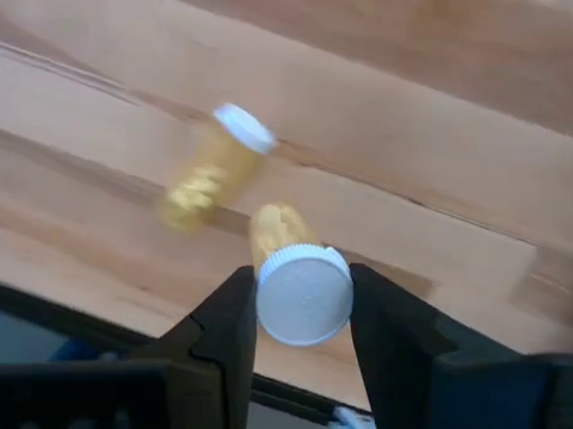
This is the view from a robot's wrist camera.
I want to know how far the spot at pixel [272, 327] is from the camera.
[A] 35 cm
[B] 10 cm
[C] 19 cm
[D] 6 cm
B
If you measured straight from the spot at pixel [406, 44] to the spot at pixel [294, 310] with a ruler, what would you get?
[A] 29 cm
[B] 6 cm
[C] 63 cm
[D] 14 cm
D
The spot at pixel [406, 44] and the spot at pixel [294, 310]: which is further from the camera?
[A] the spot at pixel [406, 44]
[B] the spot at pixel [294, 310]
A
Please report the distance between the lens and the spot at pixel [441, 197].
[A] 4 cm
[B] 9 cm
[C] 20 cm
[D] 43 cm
C
